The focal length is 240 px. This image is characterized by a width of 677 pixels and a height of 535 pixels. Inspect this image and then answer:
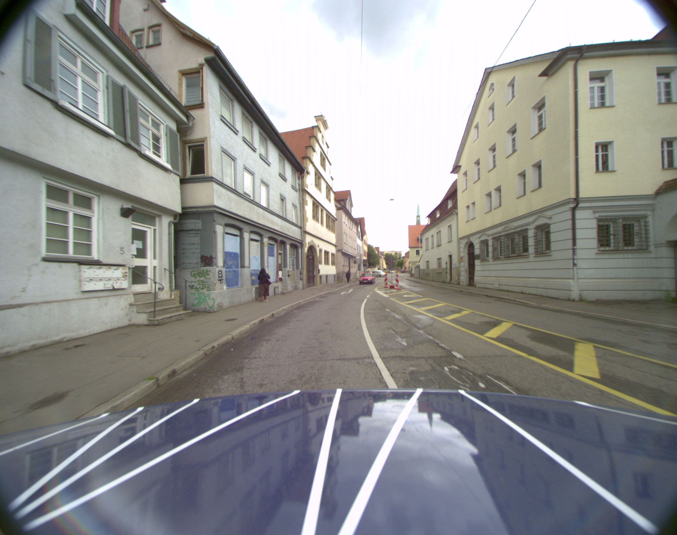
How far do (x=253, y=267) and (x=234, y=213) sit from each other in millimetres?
2883

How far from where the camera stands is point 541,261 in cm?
1246

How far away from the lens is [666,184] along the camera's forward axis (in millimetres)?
10019

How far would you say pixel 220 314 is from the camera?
8946 mm

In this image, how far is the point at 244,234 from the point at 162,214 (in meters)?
3.36

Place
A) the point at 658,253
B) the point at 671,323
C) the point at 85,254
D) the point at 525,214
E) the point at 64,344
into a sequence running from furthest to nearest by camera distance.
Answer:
the point at 525,214 → the point at 658,253 → the point at 671,323 → the point at 85,254 → the point at 64,344

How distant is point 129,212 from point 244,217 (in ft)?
14.3

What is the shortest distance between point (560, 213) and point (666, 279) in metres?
4.64

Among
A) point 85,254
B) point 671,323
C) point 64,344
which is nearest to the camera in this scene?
point 64,344

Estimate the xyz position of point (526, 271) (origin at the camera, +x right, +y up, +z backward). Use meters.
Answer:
(10.65, -0.09, -13.56)

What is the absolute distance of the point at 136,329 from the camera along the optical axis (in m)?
6.49

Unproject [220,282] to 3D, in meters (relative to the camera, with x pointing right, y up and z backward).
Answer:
(-4.57, -0.48, -9.13)

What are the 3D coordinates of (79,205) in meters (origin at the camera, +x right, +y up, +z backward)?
(-6.04, 1.50, -5.52)

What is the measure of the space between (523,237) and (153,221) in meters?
18.1

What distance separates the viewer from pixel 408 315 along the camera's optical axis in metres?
8.90

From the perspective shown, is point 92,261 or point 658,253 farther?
point 658,253

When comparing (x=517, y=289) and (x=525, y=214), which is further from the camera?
(x=517, y=289)

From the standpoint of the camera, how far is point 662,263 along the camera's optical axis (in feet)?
32.9

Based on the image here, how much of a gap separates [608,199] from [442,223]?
57.0 ft

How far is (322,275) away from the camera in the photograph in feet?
76.9

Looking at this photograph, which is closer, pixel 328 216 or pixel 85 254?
pixel 85 254

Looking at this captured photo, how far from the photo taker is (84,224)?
5.64m

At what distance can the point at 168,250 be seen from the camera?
26.4 feet
